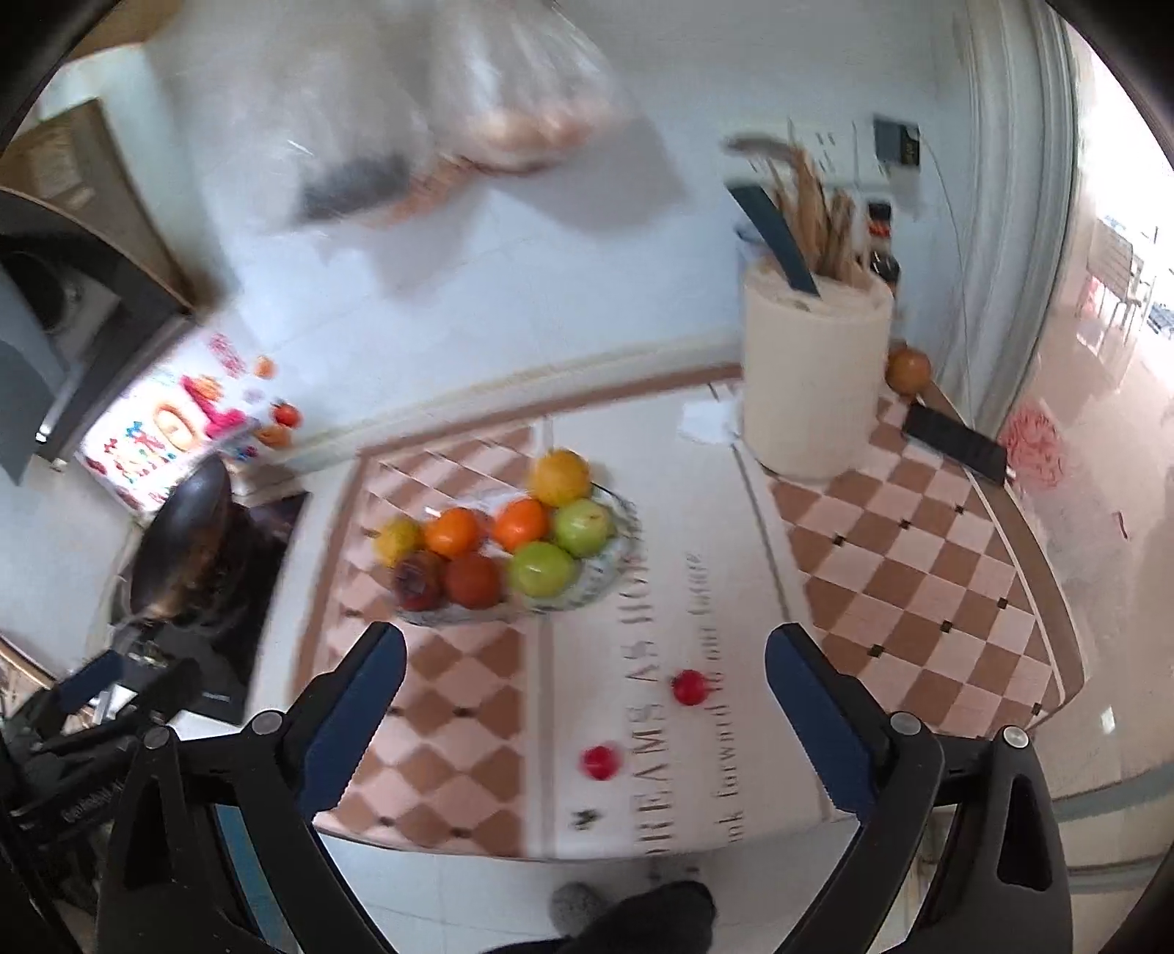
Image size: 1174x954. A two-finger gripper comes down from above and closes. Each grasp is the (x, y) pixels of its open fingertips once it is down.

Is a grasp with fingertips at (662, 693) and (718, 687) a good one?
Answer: Yes

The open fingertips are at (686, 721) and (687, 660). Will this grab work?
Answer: Yes

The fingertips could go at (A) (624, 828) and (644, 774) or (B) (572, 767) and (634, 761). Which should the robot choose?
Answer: B

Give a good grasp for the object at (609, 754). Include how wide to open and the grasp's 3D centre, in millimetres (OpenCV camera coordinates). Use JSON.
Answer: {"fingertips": [[590, 789], [614, 738]], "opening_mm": 50, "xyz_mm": [15, 220, 331]}

